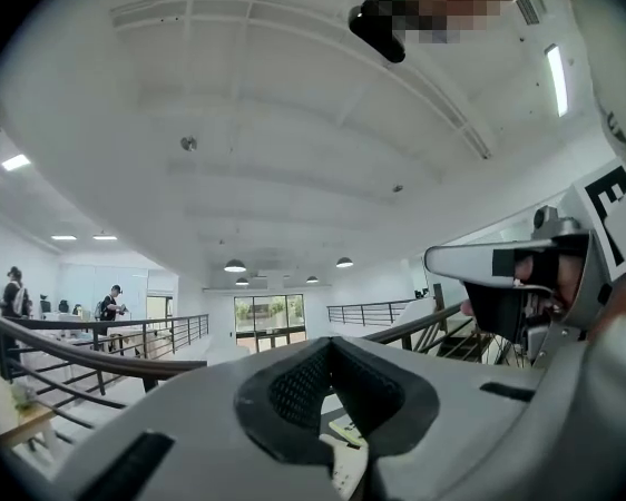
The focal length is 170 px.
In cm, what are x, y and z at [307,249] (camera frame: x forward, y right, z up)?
(661.1, -20.0, 2.3)

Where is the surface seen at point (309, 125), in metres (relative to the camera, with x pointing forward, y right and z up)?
(2.239, -0.088, 1.908)

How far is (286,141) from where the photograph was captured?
8.266 feet

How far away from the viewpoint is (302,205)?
4.292 meters

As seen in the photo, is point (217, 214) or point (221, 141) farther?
point (217, 214)

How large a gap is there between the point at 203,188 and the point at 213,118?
5.770 feet

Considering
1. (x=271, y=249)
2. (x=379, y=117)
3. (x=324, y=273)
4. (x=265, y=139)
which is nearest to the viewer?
(x=379, y=117)

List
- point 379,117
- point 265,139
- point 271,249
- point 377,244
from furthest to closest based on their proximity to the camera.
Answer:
1. point 271,249
2. point 377,244
3. point 265,139
4. point 379,117

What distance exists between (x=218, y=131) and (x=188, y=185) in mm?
1605

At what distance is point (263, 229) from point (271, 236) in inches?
18.91

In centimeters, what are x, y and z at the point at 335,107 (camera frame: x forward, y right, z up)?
(195.5, 28.4, 202.4)

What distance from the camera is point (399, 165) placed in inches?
118.42

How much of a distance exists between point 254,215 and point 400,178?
12.457ft

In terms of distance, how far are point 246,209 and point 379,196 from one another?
346.6 centimetres

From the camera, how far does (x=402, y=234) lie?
14.775 feet

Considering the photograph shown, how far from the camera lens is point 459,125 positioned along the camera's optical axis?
1.726 m

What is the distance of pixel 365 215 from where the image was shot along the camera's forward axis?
4953 mm

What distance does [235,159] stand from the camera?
2754mm

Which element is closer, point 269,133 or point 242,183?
point 269,133

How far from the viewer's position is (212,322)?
20.413 feet

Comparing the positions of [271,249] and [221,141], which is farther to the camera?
[271,249]

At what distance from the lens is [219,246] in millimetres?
5543

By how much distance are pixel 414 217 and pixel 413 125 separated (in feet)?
8.632
